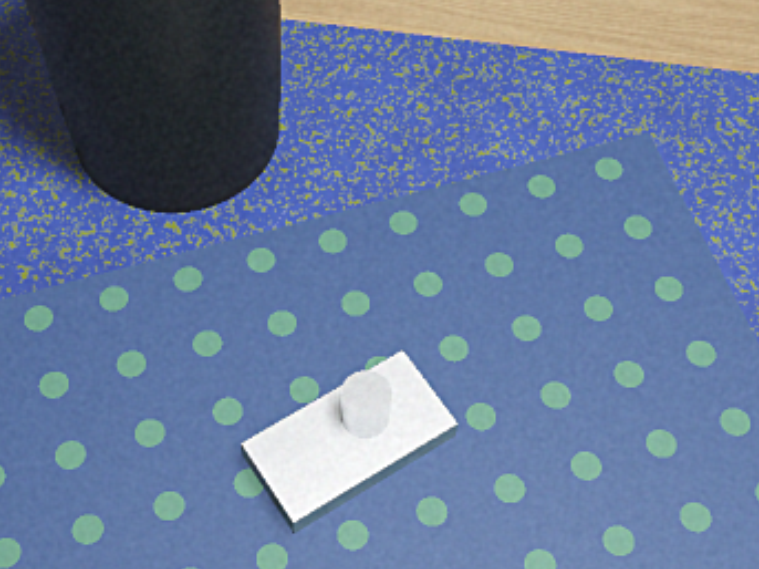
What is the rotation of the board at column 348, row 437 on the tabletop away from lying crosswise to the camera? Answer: 34 deg
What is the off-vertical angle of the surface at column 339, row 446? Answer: 89 deg
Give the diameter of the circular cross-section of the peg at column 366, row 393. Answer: 3cm
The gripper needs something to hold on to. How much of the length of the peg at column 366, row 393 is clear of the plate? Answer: 3cm
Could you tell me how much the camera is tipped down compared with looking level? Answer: 60 deg
